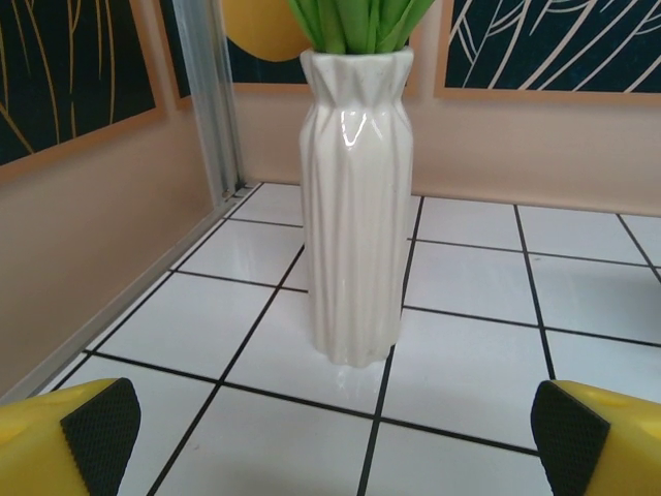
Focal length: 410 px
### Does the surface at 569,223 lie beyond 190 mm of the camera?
Yes

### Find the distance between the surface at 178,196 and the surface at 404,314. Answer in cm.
Around 30.5 cm, point to point.

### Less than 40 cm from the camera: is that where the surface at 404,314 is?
Yes

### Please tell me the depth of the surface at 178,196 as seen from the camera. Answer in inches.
18.5 in.

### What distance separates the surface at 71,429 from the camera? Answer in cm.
7.2 cm.

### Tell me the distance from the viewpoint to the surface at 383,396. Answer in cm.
24.3 cm from the camera.

